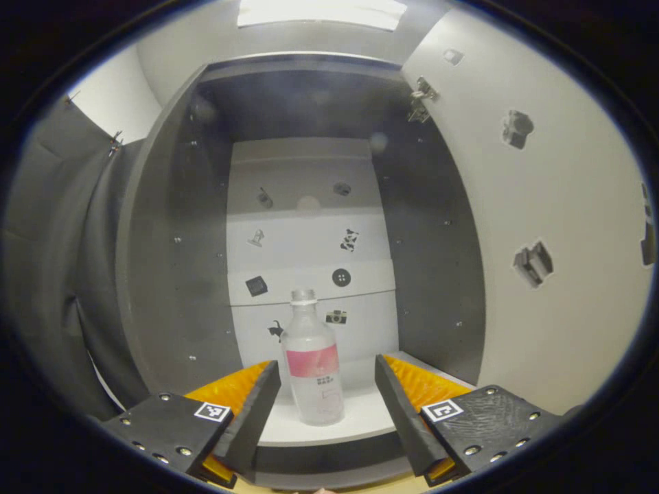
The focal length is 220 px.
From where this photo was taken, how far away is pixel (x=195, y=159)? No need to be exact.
28 cm

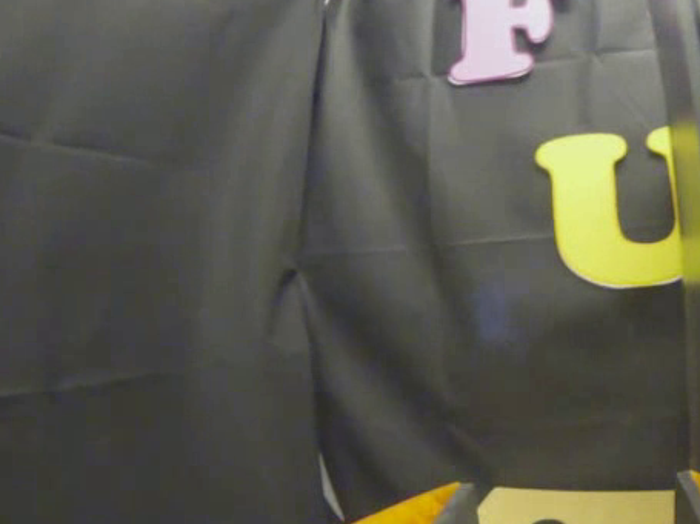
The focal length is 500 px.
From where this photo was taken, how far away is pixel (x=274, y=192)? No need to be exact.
110 cm

